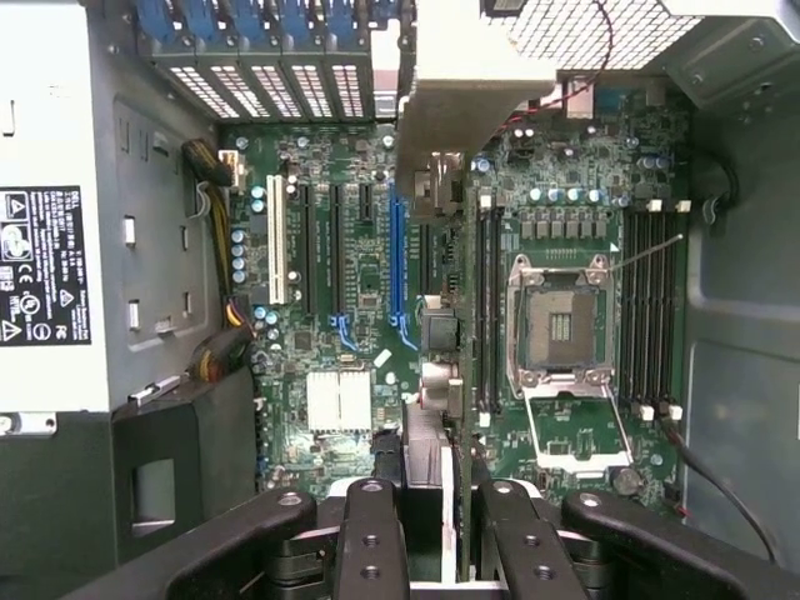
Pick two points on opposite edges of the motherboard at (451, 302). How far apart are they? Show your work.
True size ≈ 30.8 cm
Edge pixels: (249, 305), (682, 300)
Size in the image = √((682 − 249)² + (305 − 300)²) = 433 px
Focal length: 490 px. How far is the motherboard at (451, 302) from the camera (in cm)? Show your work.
Distance = focal length × true size ÷ size in the image = 490 × 30.8 ÷ 433 = 34.9 cm
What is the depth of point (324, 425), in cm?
34.8
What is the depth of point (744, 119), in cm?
29.1
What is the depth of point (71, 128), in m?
0.195
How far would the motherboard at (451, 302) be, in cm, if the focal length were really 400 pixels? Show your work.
Distance = focal length × true size ÷ size in the image = 400 × 30.8 ÷ 433 = 28.5 cm
